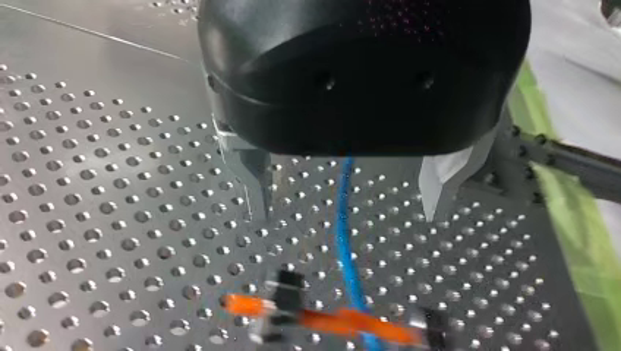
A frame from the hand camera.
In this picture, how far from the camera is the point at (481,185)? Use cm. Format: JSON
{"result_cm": 36.9}
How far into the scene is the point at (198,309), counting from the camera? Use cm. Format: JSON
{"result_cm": 23.7}
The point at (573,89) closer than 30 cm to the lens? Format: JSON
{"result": false}
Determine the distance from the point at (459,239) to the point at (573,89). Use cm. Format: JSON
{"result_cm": 34.4}
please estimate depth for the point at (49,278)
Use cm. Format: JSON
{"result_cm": 22.9}
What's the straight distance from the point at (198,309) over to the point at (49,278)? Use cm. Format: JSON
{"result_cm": 7.7}
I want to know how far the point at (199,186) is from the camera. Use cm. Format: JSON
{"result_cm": 29.0}
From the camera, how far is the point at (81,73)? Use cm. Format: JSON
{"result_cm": 32.7}
